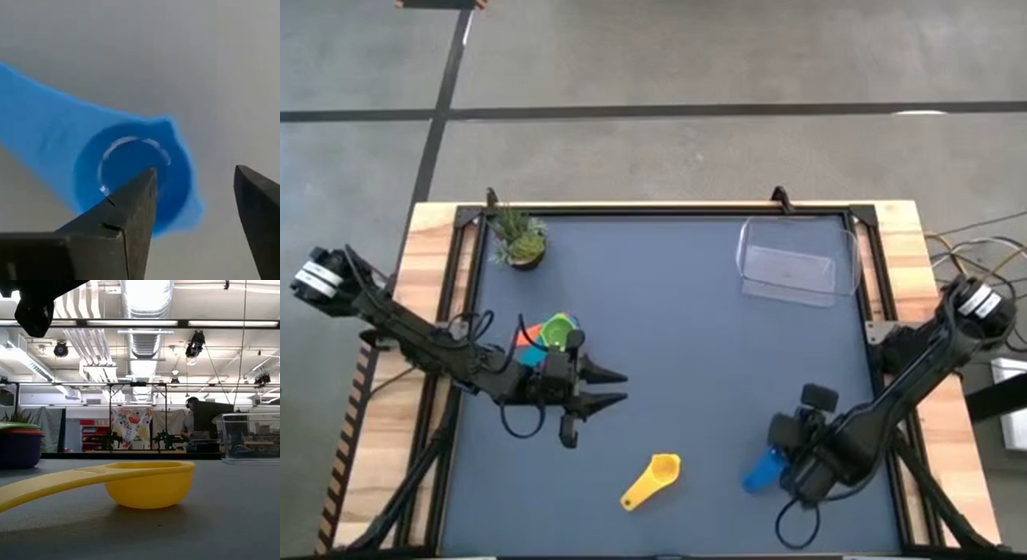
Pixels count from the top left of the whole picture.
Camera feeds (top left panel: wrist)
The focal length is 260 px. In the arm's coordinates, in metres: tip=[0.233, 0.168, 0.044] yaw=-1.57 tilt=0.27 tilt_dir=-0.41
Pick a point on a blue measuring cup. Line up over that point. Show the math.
Blue measuring cup: at (116, 173)
Going straight down, the gripper lands at: (186, 158)
Error right in the picture ≈ -0.041 m
Error up in the picture ≈ -0.006 m
Picture right, in the arm's axes = (cos(yaw), sin(yaw)) = (cos(-1.57), sin(-1.57)) = (0.001, -1.000)
Picture up, in the arm's axes = (-sin(yaw), cos(yaw)) = (1.000, 0.001)
Move = error right × picture right + error up × picture up = -0.041 × (0.001, -1.000) + (-0.006) × (1.000, 0.001) = (-0.006, 0.041) m
Target = tip + move = (0.233, 0.168) + (-0.006, 0.041) = (0.227, 0.209) m
Distance to move = √((-0.006)² + 0.041²) = 0.041 m
Lined up already (within 0.02 m)? 0.041 ≥ 0.02, so no
